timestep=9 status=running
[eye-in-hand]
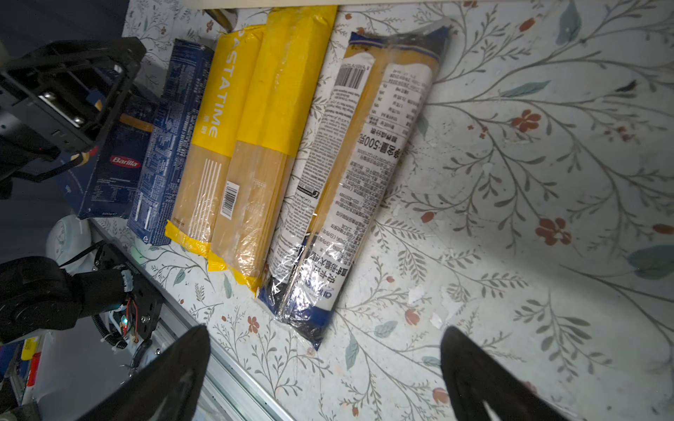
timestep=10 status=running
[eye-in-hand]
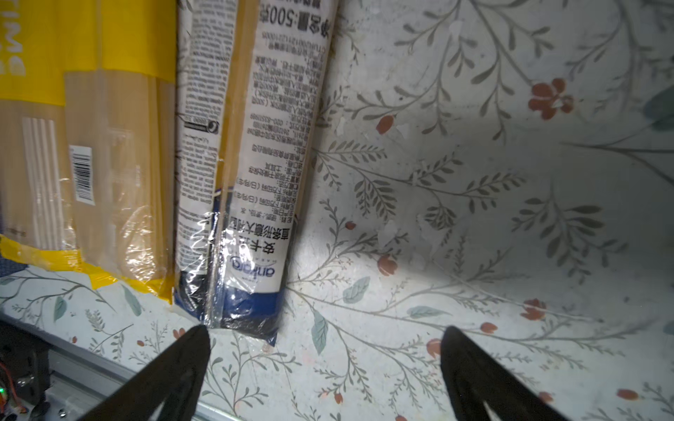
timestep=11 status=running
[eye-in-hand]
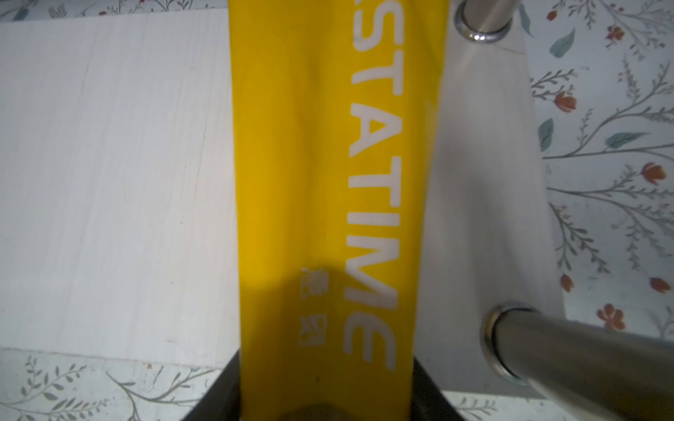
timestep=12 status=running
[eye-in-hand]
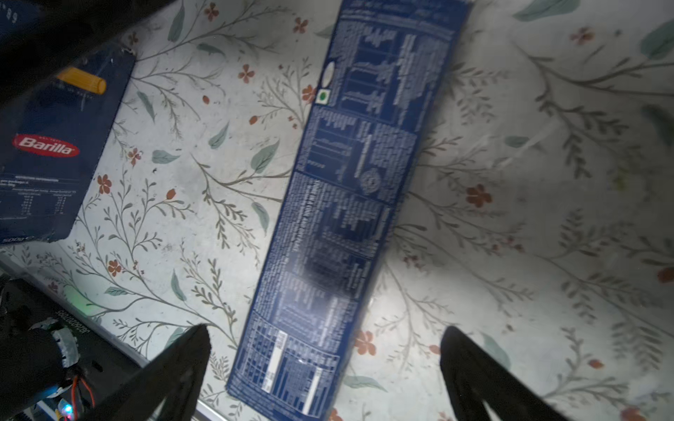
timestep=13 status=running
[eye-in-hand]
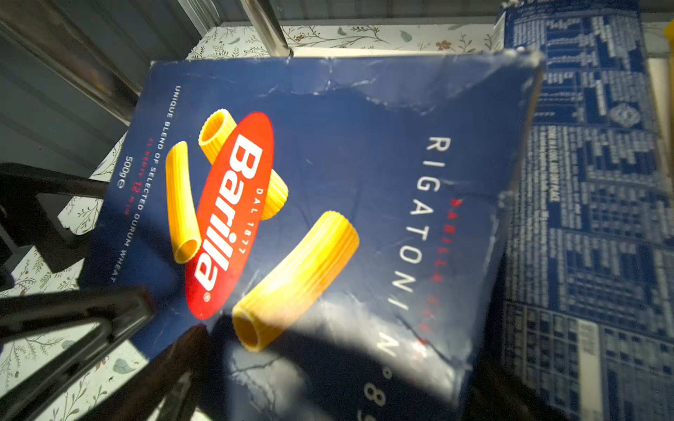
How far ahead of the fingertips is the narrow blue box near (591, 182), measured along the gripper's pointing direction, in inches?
1.7 inches
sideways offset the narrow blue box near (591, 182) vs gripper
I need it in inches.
5.0 inches to the right
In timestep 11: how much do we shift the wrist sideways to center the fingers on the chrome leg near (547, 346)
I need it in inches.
2.9 inches to the right
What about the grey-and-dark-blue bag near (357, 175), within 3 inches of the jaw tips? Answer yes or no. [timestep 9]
No
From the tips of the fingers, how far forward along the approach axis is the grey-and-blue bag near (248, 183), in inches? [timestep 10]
2.6 inches
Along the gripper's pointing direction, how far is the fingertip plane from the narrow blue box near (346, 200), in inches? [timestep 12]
2.6 inches
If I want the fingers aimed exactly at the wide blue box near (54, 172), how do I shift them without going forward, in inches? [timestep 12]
9.4 inches to the left; 0.8 inches up
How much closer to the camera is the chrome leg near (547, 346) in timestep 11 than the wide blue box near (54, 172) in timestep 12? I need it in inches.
4.9 inches
